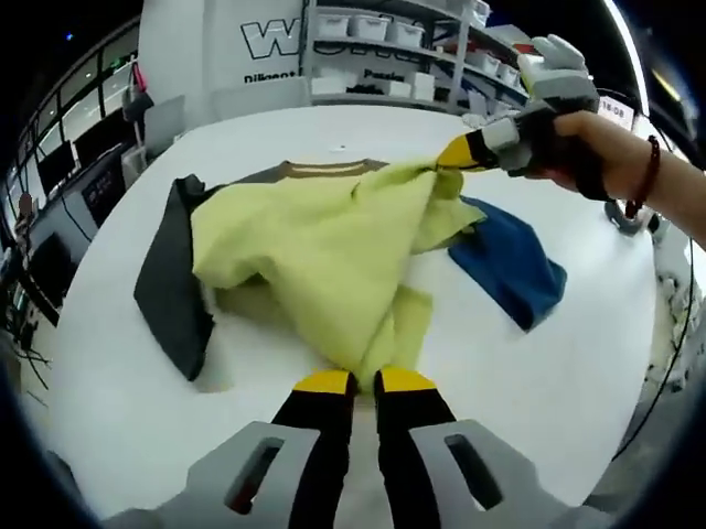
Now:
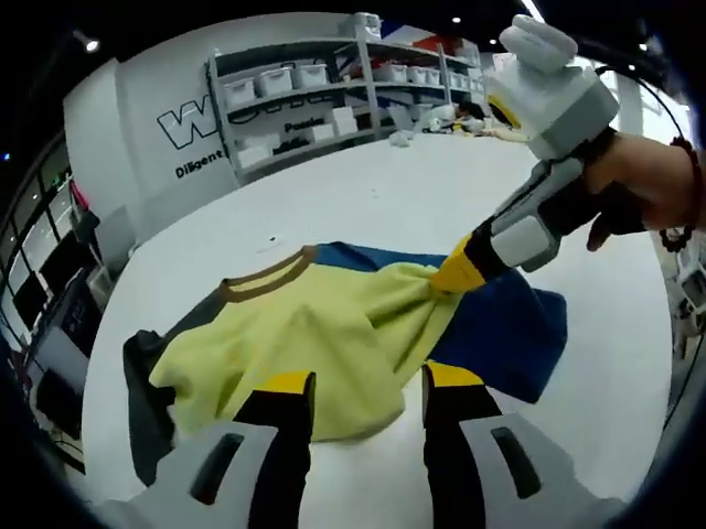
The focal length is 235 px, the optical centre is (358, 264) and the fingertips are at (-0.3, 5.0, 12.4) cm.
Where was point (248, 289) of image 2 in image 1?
[309, 171]
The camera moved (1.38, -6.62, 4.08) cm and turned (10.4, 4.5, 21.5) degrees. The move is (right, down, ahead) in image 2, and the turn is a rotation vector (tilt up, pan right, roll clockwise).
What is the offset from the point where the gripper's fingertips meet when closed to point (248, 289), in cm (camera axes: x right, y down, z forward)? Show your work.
In image 1: (309, 171)
Lens distortion: too large to triangulate
Depth by eye ≈ 27.0 cm
Right of the camera ≈ -13.7 cm
Down from the camera ≈ 3.2 cm
Offset = (right, down, depth) - fingertips = (-13.7, 3.2, 27.0) - (-0.3, 5.0, 12.4) = (-13.4, -1.8, 14.6) cm
Is that point where the fingertips would close? no
